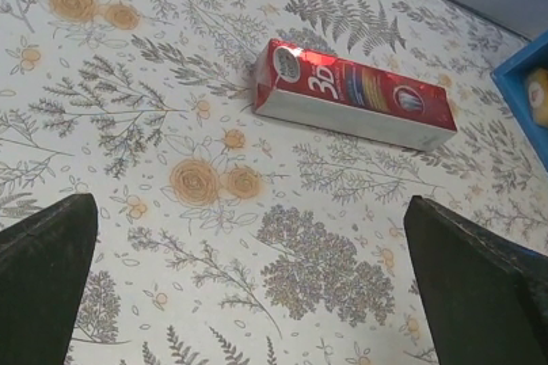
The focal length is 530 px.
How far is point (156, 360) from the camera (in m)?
0.34
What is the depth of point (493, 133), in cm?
60.2
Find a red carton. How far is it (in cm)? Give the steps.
Pixel: (311, 87)
Endpoints: (347, 134), (362, 65)
Apparent size = √((362 − 347)² + (134 − 65)²) = 71 px
True size ≈ 6.6 cm
Distance from the camera = focal length × true size / apparent size = 530 × 6.6 / 71 = 49.3 cm
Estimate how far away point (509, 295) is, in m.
0.09
